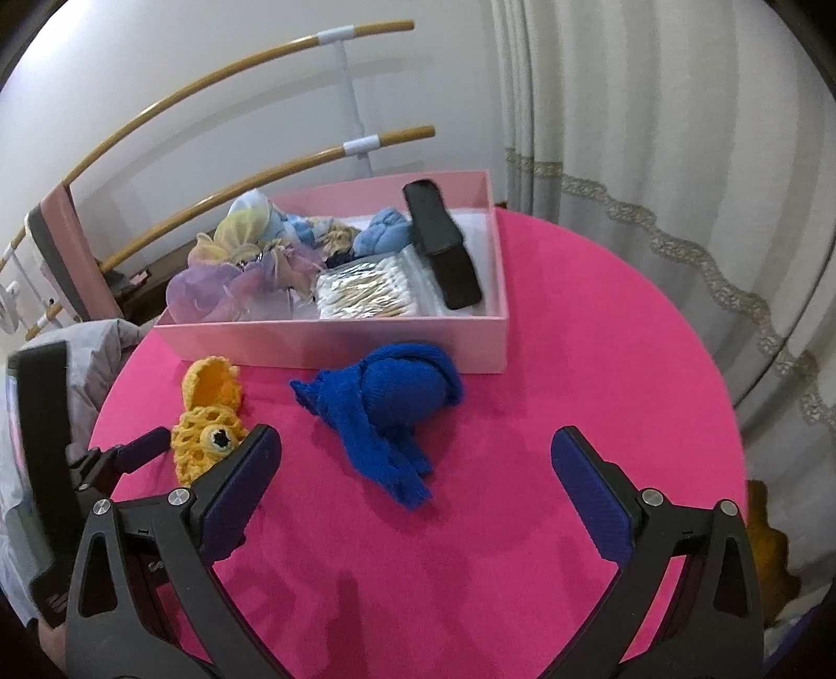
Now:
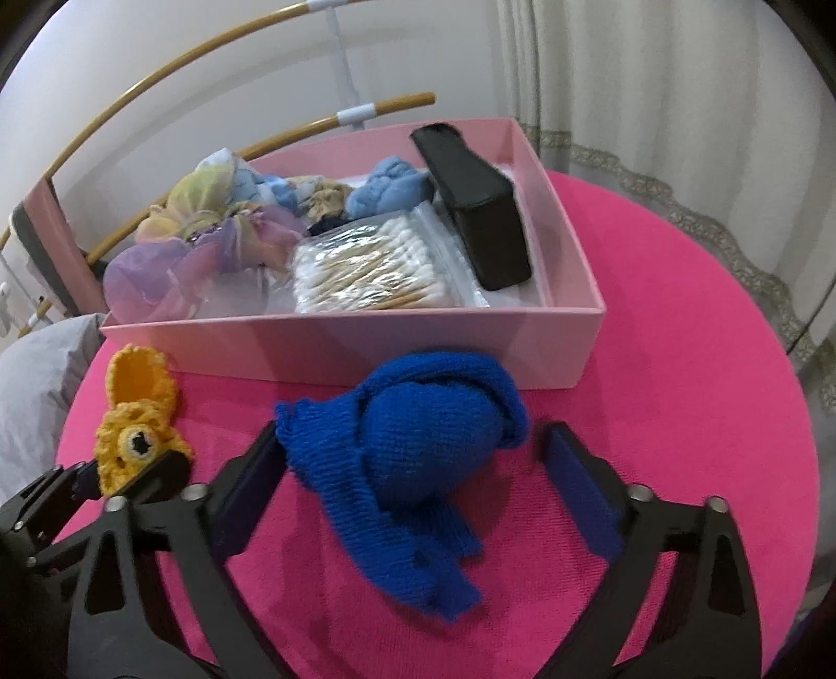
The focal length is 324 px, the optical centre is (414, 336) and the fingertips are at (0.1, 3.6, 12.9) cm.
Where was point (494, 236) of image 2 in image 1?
[451, 272]
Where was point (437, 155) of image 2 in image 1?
[418, 210]
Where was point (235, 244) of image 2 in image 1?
[274, 271]
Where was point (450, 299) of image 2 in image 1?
[420, 313]
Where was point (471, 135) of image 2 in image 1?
[450, 187]
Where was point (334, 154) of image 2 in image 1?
[343, 197]
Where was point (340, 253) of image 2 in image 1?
[350, 282]
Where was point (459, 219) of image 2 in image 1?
[430, 260]
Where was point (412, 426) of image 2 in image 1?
[391, 382]
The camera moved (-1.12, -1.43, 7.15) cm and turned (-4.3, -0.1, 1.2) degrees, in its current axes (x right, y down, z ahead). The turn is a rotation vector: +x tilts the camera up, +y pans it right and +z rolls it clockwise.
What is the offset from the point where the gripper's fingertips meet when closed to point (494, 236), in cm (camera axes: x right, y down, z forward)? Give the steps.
In image 1: (451, 272)
Lens distortion: too large to triangulate
Depth ~ 13.4 cm
Right of the camera ~ 3.5 cm
Down from the camera ~ -4.4 cm
From the fingertips = (right, down, depth) - fingertips = (3.5, -4.4, 13.4) - (0.1, 3.6, 12.9) = (3.4, -8.0, 0.5) cm
Between the fingers? no
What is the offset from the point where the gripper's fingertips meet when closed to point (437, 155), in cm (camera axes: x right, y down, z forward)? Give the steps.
In image 1: (418, 210)
Lens distortion: too large to triangulate
Depth ~ 16.2 cm
Right of the camera ~ 1.3 cm
Down from the camera ~ -10.2 cm
From the fingertips = (right, down, depth) - fingertips = (1.3, -10.2, 16.2) - (0.1, 3.6, 12.9) = (1.2, -13.8, 3.3) cm
Between the fingers? no
